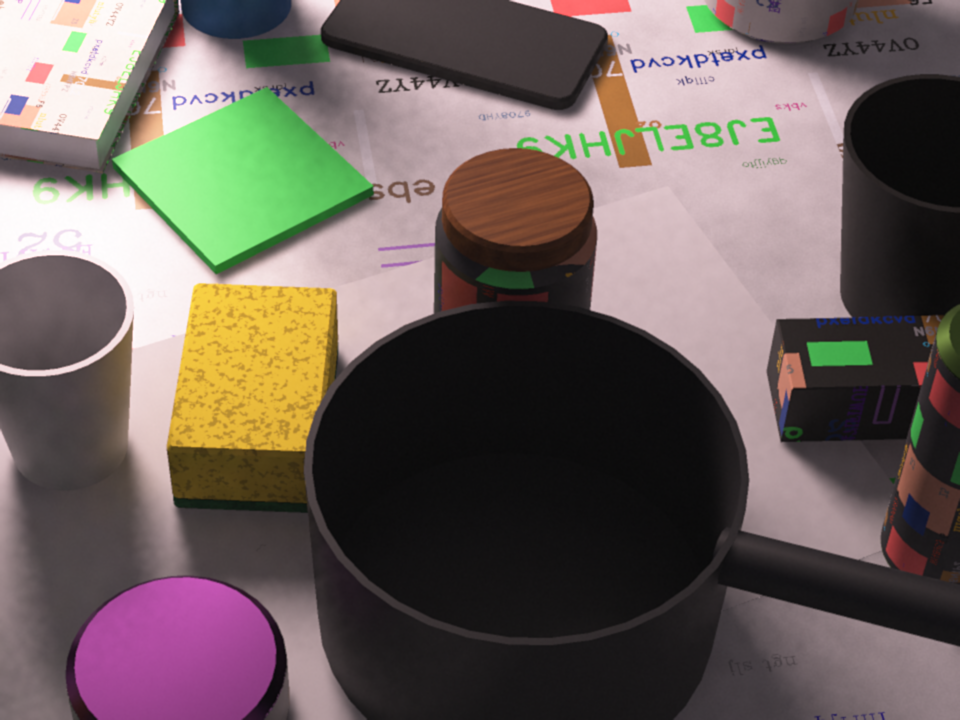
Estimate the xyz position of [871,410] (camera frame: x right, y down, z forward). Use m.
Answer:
(0.172, 0.022, 0.915)

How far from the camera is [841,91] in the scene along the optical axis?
43.06 inches

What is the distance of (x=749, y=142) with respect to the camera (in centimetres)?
106.4

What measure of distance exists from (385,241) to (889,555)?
291 mm

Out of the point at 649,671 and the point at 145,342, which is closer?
the point at 649,671

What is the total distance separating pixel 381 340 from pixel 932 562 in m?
0.244

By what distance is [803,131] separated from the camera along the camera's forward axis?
1071 millimetres

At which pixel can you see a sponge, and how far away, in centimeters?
(250, 395), 88.6 centimeters

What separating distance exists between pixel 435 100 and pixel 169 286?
7.31 inches

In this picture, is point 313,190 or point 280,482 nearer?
point 280,482

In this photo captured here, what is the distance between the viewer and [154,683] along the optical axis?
793 mm

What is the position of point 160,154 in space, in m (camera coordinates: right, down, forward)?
(-0.159, -0.102, 1.037)

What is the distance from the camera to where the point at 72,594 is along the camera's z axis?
0.862 m

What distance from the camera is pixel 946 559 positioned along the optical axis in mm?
851

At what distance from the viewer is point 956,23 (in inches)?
44.69

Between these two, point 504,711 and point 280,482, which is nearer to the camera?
point 504,711

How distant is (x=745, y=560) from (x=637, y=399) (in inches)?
4.70

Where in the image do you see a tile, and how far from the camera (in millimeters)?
(242, 179), 1026 millimeters

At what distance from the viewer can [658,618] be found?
749 millimetres
